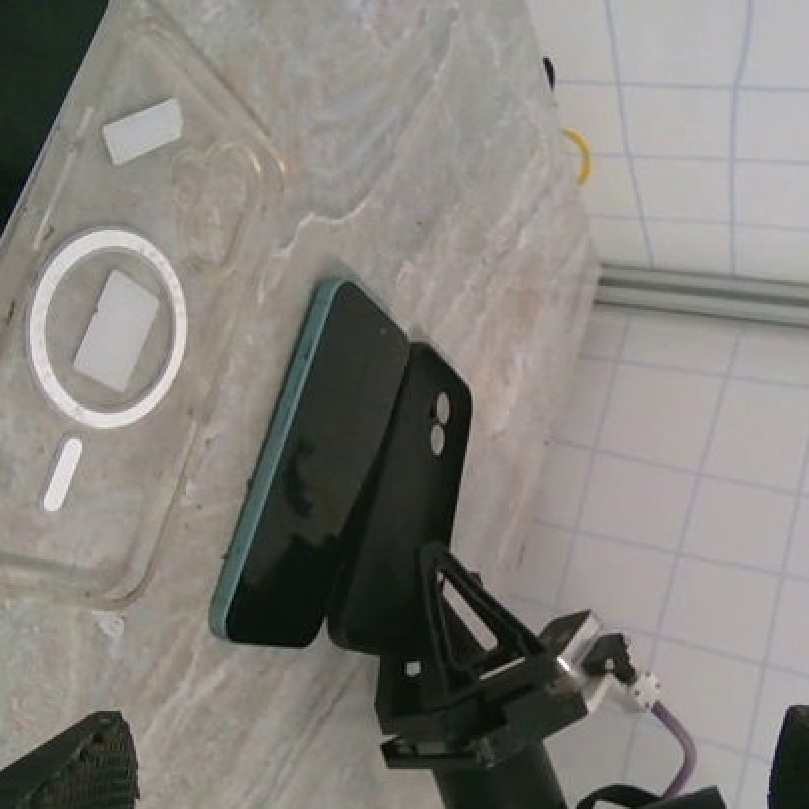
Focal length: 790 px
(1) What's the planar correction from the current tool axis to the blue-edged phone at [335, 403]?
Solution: 4.5 cm left, then 4.5 cm down.
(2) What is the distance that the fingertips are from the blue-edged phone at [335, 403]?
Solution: About 23.5 cm.
